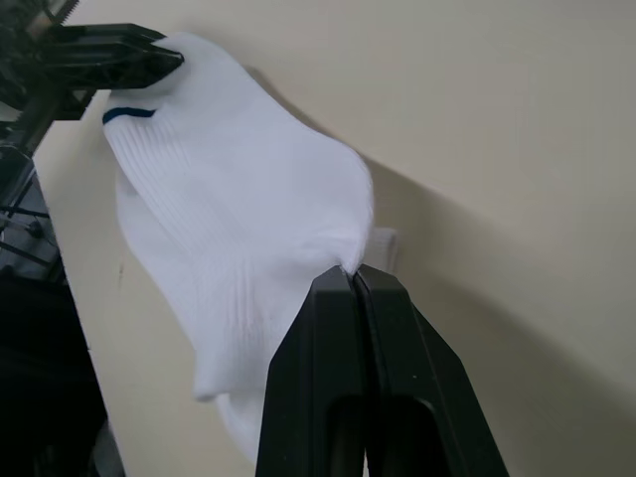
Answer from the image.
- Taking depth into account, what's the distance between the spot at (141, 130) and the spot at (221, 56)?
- The distance is about 60 millimeters.
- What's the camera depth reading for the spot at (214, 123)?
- The depth is 197 millimeters.
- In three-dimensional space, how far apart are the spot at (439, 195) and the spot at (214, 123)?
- roughly 119 millimeters
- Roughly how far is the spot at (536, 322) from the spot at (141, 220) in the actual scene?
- Straight line: 189 millimeters.
